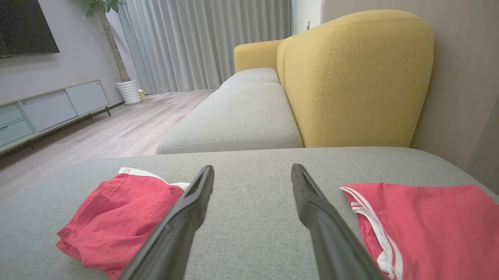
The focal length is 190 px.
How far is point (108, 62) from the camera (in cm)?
305.9
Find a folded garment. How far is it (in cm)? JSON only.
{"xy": [117, 217], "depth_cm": 27.1}
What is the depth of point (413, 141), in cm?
58.1
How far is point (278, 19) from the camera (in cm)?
321.5
